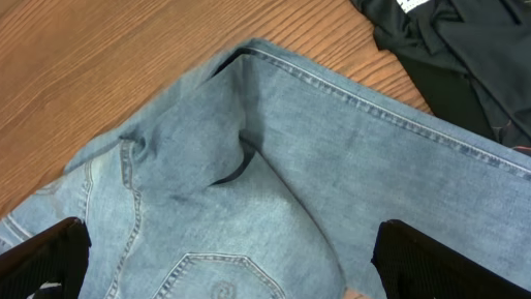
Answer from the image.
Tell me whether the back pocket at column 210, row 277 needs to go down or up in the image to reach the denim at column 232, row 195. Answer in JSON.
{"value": "up"}
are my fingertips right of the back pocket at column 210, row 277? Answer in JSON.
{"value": true}
